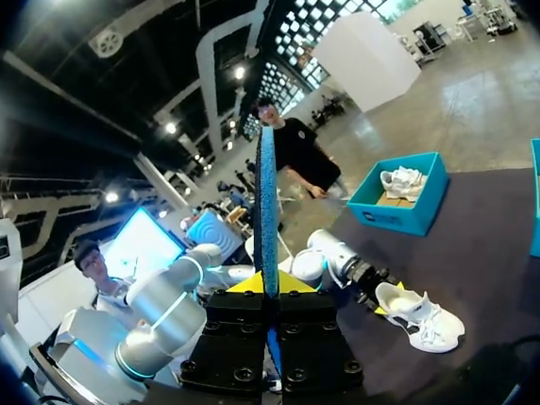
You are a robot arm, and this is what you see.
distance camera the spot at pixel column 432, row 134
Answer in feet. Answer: 6.6
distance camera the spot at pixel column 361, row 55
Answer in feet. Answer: 13.1
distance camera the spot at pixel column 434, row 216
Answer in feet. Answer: 1.7
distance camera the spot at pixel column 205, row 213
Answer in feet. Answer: 10.7
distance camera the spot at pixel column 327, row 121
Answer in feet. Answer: 23.4
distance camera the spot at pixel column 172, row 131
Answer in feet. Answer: 21.6
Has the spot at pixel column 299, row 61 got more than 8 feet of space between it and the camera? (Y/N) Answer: Y
